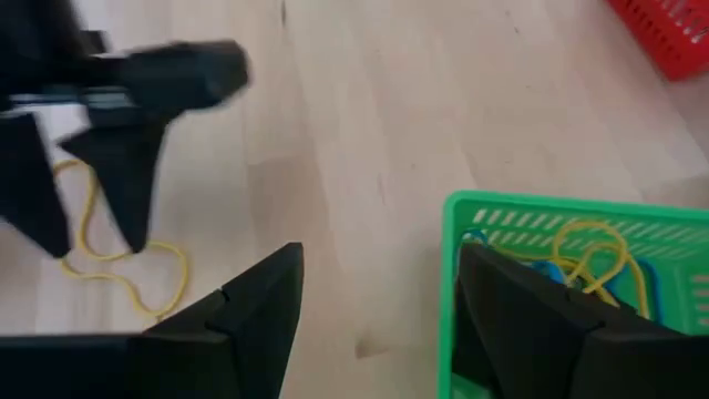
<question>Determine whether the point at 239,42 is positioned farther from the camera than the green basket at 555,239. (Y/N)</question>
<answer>Y</answer>
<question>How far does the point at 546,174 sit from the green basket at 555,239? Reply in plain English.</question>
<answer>The real-world distance between the green basket at 555,239 and the point at 546,174 is approximately 5.5 cm.</answer>
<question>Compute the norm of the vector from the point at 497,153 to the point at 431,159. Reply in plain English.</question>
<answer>A string stretched from the point at 497,153 to the point at 431,159 would measure 4.2 cm.</answer>
